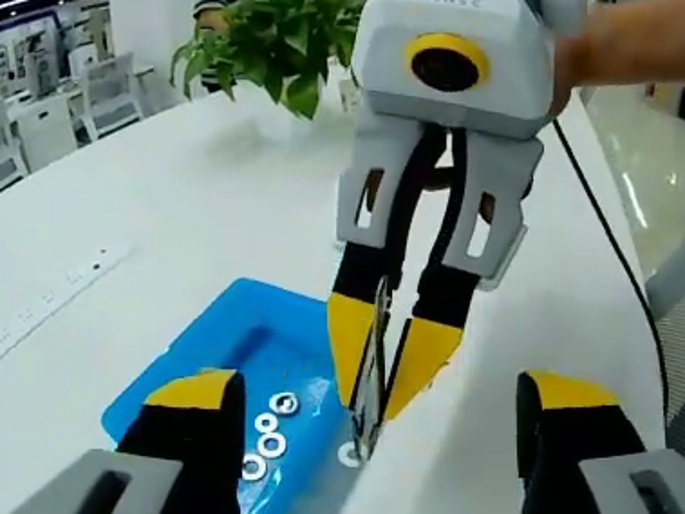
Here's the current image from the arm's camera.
Who is nearer to the camera, the tweezers @ (364, 404) or the blue container @ (253, 330)?
The tweezers.
Check whether the spot at pixel (176, 57) lies at a greater depth than the spot at pixel (604, 42). (Y/N)
Y.
Length of the straight line joining the tweezers @ (364, 404) and the blue container @ (253, 330)?
7.2 inches.
How much further from the lens than the spot at pixel (472, 283) is the spot at pixel (143, 71)?
87.8 inches.
whats closer to the camera the spot at pixel (358, 189) or the spot at pixel (644, 163)
The spot at pixel (358, 189).
